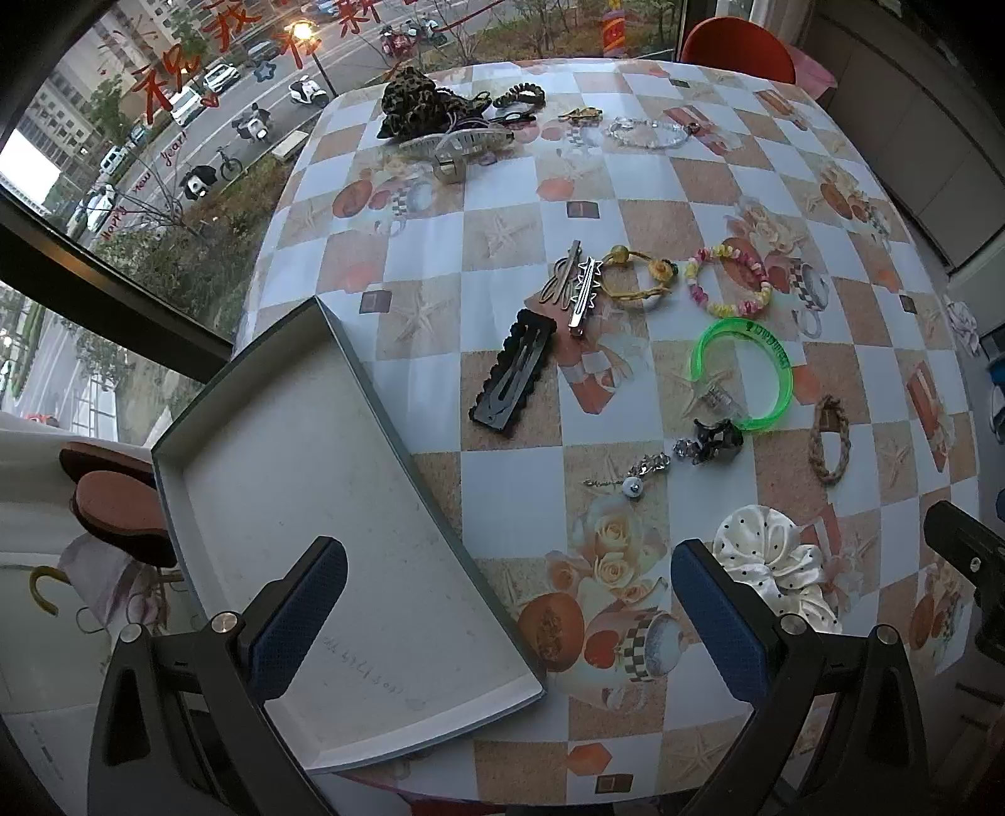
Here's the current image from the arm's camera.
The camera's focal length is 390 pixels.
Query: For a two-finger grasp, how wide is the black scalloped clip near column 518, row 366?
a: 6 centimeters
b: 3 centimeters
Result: b: 3 centimeters
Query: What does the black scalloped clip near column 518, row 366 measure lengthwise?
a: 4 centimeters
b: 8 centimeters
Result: b: 8 centimeters
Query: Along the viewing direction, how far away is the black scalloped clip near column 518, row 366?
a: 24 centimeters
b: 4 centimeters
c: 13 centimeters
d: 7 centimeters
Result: a: 24 centimeters
